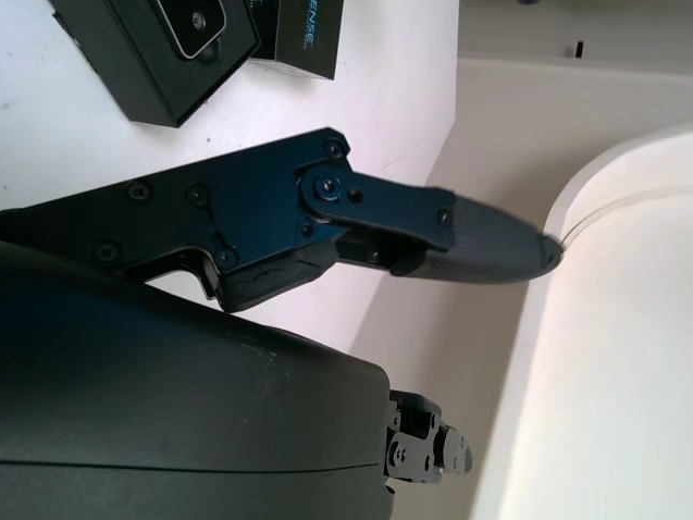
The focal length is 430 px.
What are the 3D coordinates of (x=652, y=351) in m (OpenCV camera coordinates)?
(0.471, 0.142, 0.643)

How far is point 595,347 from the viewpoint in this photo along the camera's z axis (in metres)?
0.662

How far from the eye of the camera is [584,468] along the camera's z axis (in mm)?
583

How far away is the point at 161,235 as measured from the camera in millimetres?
76

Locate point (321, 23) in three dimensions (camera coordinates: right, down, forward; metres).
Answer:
(-0.019, -0.180, 0.325)

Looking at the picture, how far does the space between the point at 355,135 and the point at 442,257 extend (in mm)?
443

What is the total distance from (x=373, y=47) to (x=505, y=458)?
51.6 centimetres

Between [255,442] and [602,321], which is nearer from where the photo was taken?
[255,442]

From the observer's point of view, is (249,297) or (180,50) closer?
(249,297)

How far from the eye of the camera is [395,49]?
1.830ft

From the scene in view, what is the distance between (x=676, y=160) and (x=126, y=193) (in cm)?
94.2

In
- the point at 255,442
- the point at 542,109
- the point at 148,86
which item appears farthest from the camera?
the point at 542,109

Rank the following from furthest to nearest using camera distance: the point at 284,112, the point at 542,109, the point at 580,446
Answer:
the point at 542,109 > the point at 580,446 > the point at 284,112

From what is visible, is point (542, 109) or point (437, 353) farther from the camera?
point (542, 109)

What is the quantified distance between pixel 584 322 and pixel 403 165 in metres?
0.392

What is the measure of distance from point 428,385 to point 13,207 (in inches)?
23.14

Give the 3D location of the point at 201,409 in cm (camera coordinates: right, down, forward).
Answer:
(-2.1, 2.1, 6.1)

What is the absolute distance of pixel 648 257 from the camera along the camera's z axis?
2.372 ft

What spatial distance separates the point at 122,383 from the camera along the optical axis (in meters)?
0.054

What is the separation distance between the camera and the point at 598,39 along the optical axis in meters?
1.109

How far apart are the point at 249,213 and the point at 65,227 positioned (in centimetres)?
3.0

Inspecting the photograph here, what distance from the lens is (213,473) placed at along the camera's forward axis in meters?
0.062

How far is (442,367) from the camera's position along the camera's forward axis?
0.679 m
